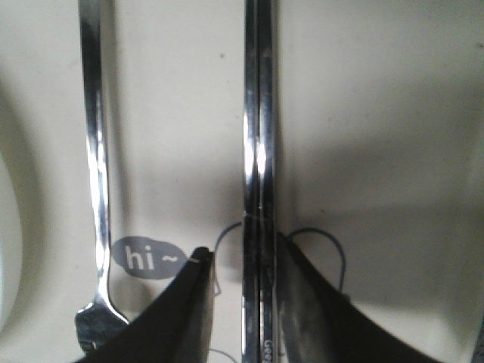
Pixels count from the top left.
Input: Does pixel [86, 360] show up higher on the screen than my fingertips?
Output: No.
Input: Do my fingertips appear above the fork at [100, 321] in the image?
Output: Yes.
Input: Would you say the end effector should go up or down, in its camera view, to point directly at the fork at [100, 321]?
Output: Down.
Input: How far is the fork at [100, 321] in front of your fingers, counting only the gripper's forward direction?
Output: 1.4 cm.
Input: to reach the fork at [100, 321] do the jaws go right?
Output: No.
